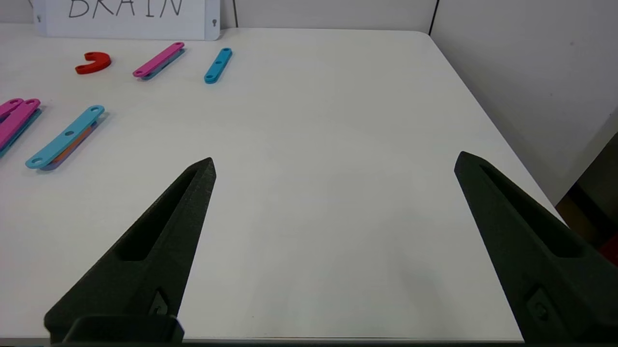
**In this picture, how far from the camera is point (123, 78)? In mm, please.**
Around 474 mm.

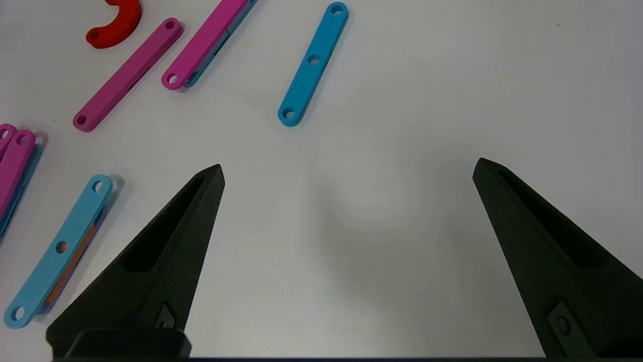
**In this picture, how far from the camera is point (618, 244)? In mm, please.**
Around 201 mm.

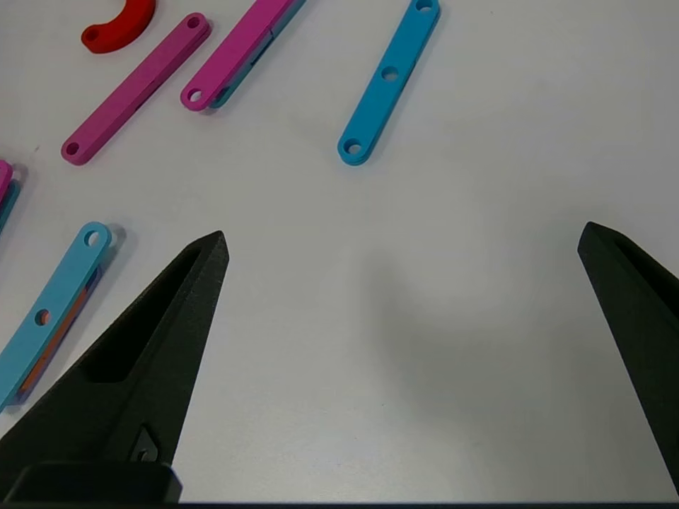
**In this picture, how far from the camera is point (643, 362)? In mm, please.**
Around 89 mm.

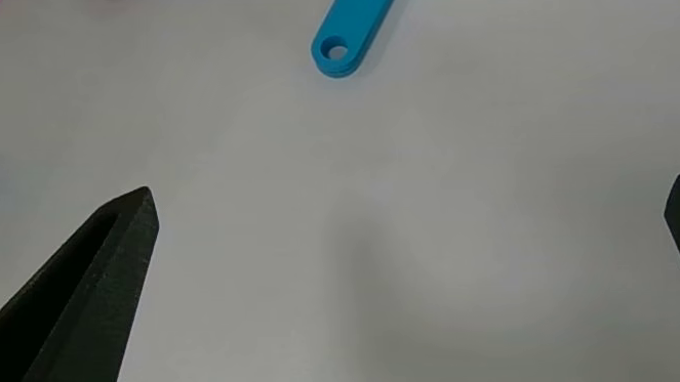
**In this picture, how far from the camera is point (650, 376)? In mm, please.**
Around 193 mm.

